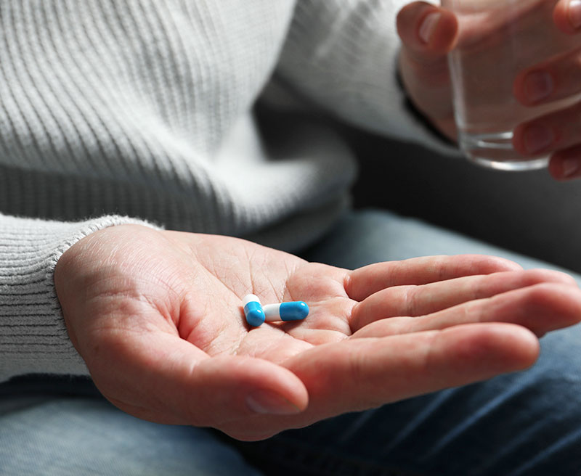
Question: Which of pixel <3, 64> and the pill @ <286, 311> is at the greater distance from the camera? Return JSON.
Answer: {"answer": "pixel <3, 64>"}

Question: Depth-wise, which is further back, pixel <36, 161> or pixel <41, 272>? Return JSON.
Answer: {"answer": "pixel <36, 161>"}

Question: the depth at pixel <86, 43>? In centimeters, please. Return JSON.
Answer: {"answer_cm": 39.9}

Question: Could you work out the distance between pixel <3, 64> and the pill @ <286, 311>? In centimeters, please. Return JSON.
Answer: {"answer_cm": 17.3}

